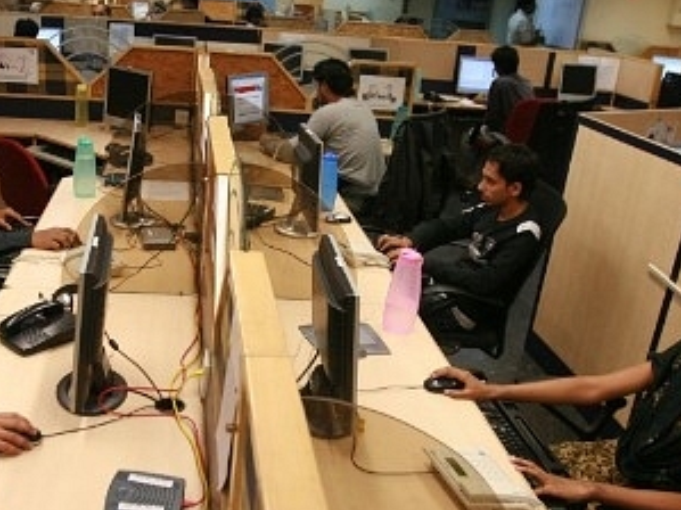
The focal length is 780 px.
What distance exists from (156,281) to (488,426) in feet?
3.76

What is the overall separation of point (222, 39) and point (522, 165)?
15.0 feet

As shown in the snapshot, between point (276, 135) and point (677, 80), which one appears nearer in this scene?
point (276, 135)

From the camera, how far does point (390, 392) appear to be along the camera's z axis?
2.04 metres

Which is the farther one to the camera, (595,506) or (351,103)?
(351,103)

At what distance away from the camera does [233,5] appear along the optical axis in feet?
31.2

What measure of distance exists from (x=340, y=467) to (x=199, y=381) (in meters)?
0.53

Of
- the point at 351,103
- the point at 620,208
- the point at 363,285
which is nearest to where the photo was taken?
the point at 363,285

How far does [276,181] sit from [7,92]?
226cm

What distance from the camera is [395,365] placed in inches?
86.1

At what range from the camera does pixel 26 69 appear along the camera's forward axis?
4726 mm

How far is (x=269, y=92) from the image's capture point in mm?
4856

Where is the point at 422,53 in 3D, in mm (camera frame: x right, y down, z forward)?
(754, -1923, 7645)

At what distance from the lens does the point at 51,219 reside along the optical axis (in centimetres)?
304

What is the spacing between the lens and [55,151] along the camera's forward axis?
4.43 m

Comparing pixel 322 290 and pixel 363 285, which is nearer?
pixel 322 290

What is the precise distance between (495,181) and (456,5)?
12.2 m

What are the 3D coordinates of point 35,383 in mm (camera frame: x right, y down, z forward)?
(-745, 315, 1830)

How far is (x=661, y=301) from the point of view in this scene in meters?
3.04

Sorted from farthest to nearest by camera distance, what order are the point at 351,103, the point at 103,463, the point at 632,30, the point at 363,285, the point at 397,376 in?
the point at 632,30 → the point at 351,103 → the point at 363,285 → the point at 397,376 → the point at 103,463

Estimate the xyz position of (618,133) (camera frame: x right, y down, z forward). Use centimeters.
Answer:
(111, -50, 338)

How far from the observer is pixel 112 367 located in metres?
1.95

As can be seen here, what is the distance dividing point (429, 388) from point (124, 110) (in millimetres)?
3168
